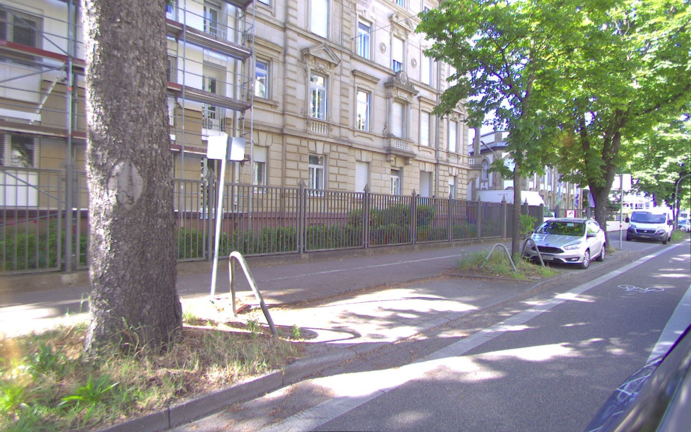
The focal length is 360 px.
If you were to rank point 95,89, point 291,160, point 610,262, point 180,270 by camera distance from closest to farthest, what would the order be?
point 95,89
point 180,270
point 610,262
point 291,160

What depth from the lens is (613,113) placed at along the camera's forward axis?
15.2 metres

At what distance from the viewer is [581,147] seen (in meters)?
18.4

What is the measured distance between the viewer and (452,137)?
2583 centimetres

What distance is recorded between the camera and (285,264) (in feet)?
29.5

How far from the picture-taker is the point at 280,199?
53.0 ft

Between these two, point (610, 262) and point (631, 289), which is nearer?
point (631, 289)

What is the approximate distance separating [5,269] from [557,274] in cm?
1206

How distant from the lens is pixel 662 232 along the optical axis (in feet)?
73.6

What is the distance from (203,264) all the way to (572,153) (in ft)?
65.7

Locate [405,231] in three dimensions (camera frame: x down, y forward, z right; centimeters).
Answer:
(68, 1297, 233)

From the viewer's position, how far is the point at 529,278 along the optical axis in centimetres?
820

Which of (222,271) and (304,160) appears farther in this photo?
(304,160)

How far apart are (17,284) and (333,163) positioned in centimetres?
1358

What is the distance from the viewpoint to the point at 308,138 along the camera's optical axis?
16968 mm

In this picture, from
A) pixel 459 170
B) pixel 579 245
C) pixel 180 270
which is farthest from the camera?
pixel 459 170

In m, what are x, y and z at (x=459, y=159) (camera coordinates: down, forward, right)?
(-3.70, 26.18, 8.69)

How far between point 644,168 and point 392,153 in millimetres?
20953

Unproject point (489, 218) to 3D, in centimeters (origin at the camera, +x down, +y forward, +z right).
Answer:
(31, 1721, 716)

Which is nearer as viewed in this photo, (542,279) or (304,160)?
(542,279)

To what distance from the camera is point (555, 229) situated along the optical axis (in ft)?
42.7

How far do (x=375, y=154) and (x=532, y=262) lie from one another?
1156cm

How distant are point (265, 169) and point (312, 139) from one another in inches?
109
